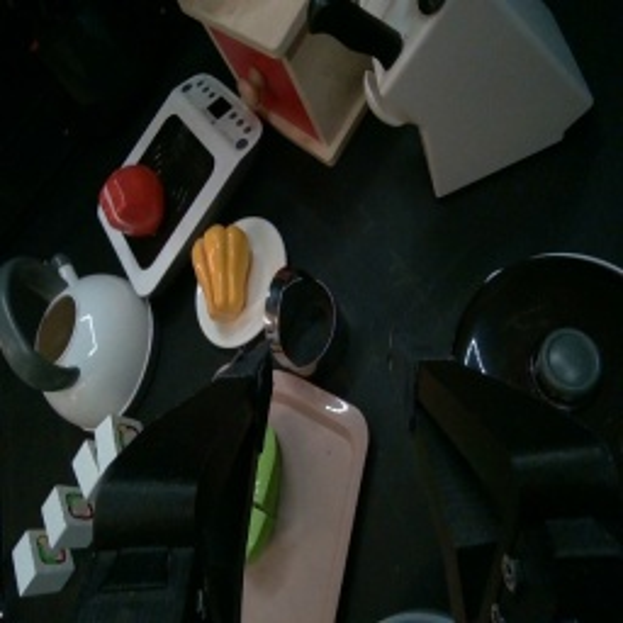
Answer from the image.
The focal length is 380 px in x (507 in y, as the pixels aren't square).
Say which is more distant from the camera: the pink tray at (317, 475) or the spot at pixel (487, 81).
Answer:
The pink tray at (317, 475)
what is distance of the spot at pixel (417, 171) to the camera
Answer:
About 337 mm
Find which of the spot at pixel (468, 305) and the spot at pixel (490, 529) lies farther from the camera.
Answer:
The spot at pixel (468, 305)
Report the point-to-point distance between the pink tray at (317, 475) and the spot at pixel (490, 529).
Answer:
About 200 mm
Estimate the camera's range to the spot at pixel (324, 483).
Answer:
About 286 mm
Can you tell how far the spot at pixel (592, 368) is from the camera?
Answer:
About 191 mm
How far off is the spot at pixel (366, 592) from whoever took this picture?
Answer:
About 255 mm
